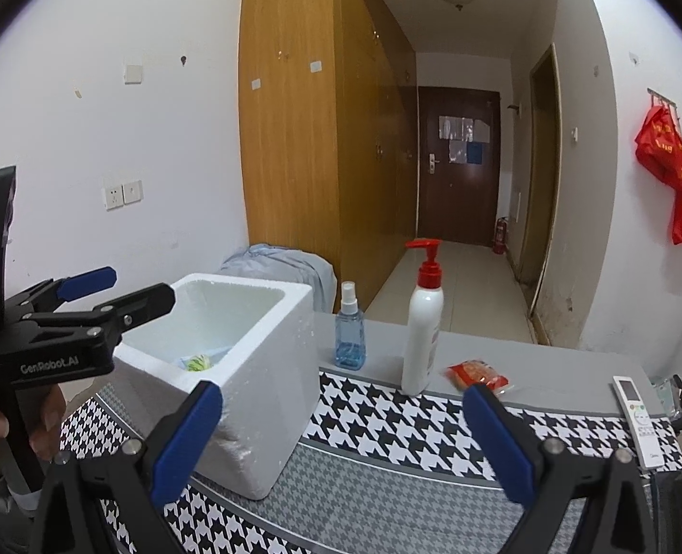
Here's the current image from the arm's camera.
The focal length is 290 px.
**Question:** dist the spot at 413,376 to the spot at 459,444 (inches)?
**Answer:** 4.1 in

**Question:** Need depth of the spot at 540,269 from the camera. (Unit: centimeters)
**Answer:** 228.4 cm

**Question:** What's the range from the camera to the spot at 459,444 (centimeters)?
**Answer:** 27.5 cm

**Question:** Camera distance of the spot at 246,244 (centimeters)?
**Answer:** 167.7 cm

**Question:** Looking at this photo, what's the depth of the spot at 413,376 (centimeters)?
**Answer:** 34.3 cm

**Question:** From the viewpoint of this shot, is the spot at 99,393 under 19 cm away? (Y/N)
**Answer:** N

